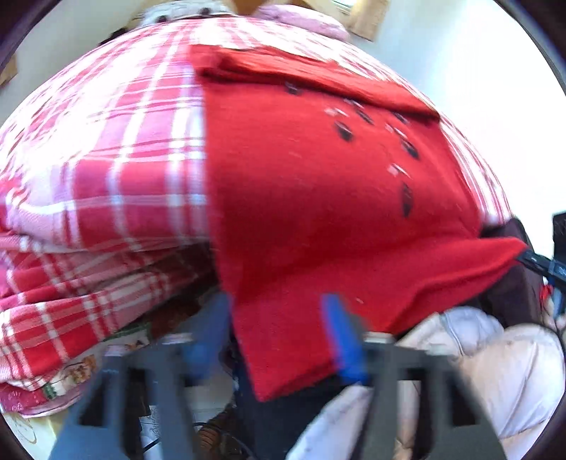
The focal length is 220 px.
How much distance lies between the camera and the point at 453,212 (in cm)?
16.4

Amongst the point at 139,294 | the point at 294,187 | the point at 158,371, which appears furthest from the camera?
the point at 139,294

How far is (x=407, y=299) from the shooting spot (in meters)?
0.146

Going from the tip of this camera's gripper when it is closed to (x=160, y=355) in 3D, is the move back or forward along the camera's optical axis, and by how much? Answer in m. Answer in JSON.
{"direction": "back", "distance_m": 0.069}

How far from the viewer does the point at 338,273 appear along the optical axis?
0.485ft

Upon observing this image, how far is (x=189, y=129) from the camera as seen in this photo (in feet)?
0.388

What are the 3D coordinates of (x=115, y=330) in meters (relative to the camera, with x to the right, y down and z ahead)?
(-0.149, 0.082, 0.146)

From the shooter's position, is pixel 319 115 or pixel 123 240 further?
pixel 319 115

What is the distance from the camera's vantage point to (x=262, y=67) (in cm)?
16.0

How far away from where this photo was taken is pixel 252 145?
0.388ft

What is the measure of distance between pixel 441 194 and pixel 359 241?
116 mm

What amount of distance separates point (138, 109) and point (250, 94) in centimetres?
9.3

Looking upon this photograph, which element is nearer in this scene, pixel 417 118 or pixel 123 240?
pixel 123 240

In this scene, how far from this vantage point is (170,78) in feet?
0.500

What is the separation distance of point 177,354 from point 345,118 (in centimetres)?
20.6

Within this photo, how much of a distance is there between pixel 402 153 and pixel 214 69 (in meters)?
0.190

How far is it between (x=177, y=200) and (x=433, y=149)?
280 mm

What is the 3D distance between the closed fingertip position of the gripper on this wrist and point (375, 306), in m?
0.076

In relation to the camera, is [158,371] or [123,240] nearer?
[158,371]

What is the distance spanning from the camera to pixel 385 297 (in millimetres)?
147

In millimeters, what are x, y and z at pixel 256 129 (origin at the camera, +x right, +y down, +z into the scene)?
(-13, -73, 127)

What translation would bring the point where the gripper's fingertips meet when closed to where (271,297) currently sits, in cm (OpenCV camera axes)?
(-0.3, 0.3, 1.1)

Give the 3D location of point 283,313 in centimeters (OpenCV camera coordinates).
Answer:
(0.5, 4.8, 13.9)

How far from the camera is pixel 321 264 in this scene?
147mm

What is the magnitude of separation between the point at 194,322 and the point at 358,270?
0.116 meters

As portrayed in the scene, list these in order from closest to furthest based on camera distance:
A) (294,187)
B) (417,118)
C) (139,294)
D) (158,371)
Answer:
(158,371)
(294,187)
(139,294)
(417,118)

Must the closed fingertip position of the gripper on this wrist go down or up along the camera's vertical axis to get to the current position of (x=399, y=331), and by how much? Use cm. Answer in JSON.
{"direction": "down", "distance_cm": 4.1}
